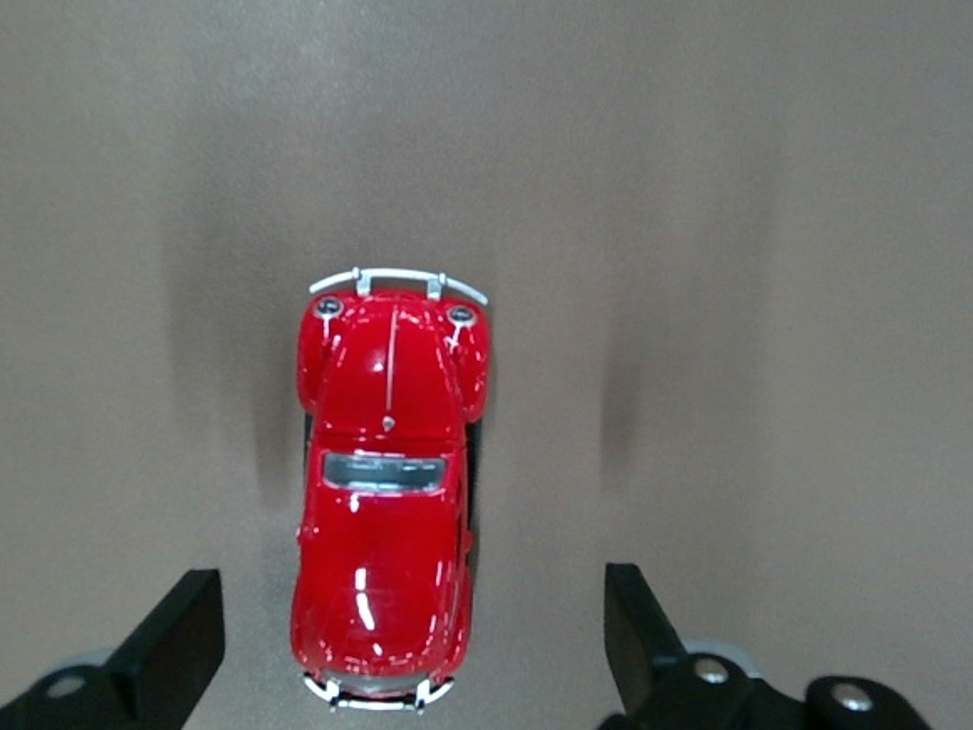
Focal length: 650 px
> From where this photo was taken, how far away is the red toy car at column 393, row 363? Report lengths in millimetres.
140 mm
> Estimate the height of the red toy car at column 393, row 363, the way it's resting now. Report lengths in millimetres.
36 mm
